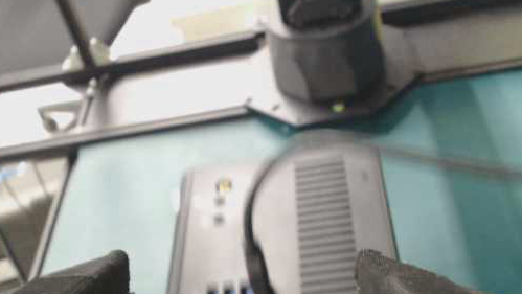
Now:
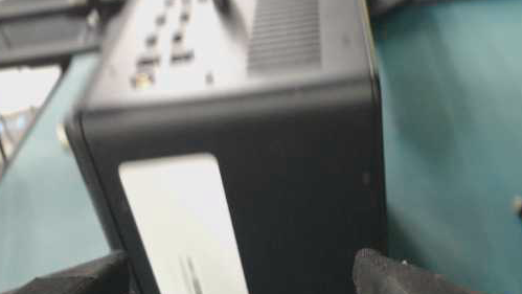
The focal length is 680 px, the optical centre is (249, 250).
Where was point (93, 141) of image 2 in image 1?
out of view
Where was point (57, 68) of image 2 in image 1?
[64, 160]
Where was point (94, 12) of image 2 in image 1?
[93, 80]
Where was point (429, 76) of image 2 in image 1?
[445, 186]
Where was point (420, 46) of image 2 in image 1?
[432, 143]
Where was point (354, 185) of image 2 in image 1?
out of view
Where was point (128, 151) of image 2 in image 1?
out of view
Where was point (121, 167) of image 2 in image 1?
out of view
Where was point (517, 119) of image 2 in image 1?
out of view
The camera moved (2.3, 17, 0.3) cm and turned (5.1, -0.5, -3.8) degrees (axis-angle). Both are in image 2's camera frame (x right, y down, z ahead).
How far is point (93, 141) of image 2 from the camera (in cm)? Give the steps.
In image 1: out of view, so can't triangulate
Depth by eye ≈ 26.3 cm
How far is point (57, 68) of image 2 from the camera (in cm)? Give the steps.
In image 1: (64, 160)
Lens distortion: small
With the camera's turn undone = (64, 160) rotated by (-5.1, 0.5, 3.8) degrees = (76, 209)
Disparity in y = 209 - 68 = 141 px
Pixels from centre = 209 - 250 = -41 px
Depth = (focal length · move down - pixels from centre · move ahead) / disparity = (680 · 17 - (-41) · 0.3) / 141 = (11560 - (-12.3)) / 141 = 11572.3 / 141 = 82.1 cm
